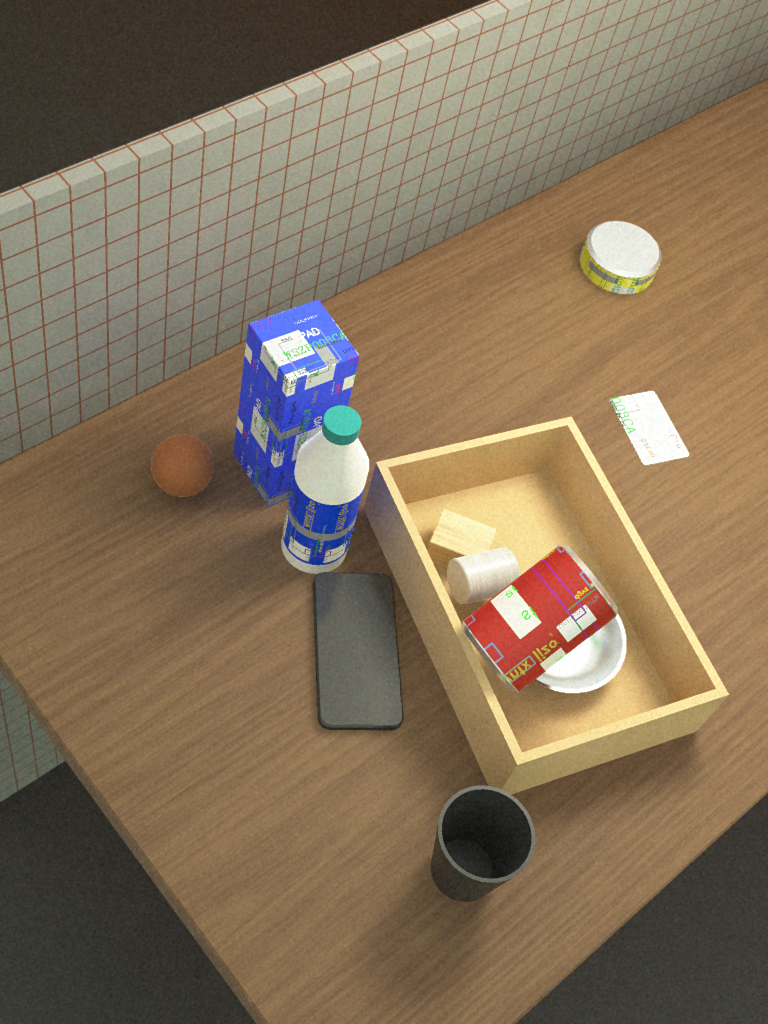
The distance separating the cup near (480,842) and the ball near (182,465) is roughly 41.1 cm.
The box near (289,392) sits 105.4 cm from the camera.
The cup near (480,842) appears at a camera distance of 103.8 cm.
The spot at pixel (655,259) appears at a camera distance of 141.2 cm.
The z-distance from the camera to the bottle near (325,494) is 105.8 cm.
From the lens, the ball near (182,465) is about 114.0 cm away.
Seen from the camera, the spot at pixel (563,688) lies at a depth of 111.2 cm.
